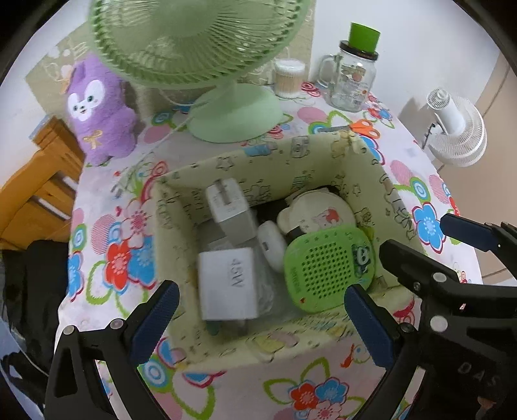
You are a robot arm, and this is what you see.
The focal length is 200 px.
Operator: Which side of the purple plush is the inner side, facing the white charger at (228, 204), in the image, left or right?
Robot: right
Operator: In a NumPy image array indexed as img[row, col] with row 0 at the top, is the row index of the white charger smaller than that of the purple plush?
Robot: no
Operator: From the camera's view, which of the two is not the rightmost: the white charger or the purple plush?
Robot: the purple plush
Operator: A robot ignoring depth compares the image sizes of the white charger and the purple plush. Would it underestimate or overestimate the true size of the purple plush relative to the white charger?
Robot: underestimate
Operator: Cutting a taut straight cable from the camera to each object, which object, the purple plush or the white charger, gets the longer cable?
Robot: the purple plush
